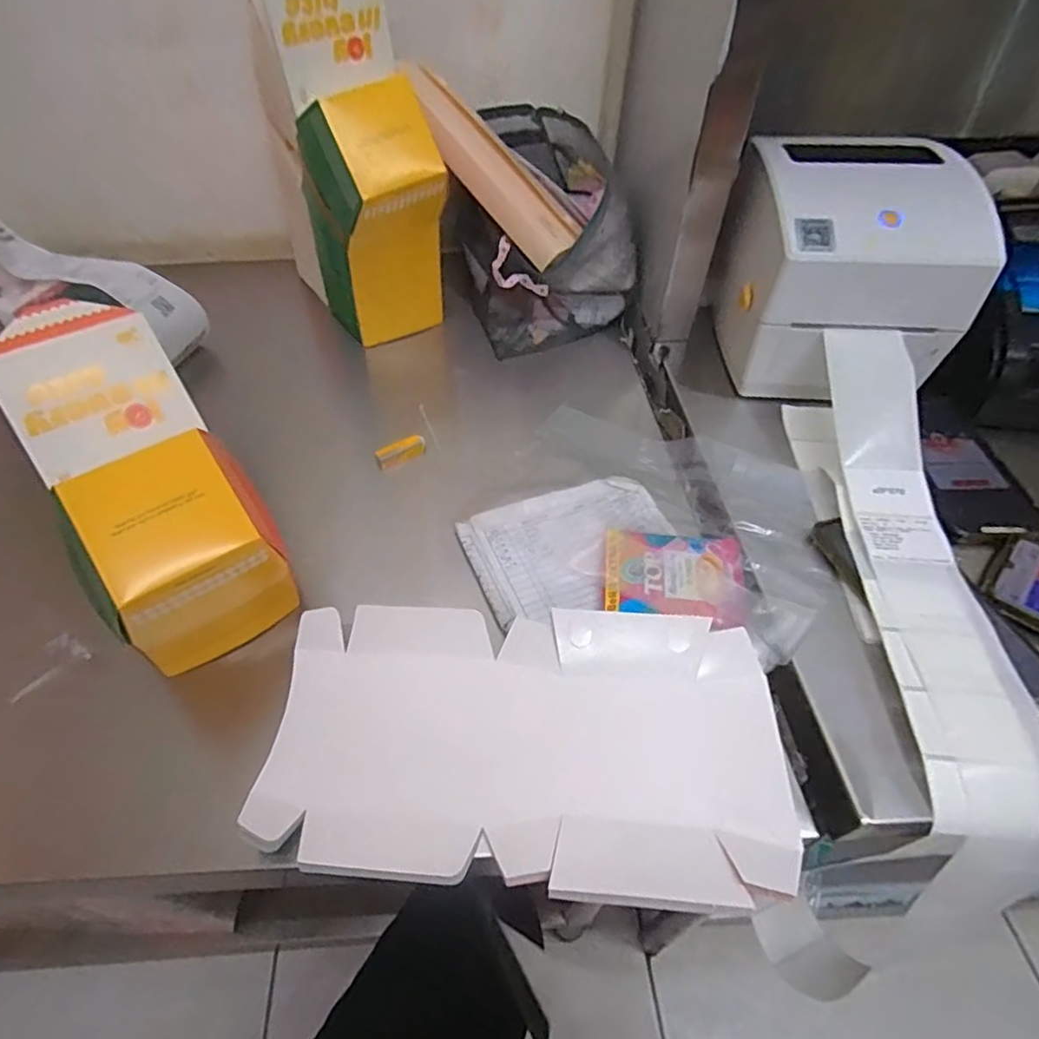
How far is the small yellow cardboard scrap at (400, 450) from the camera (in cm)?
57.6
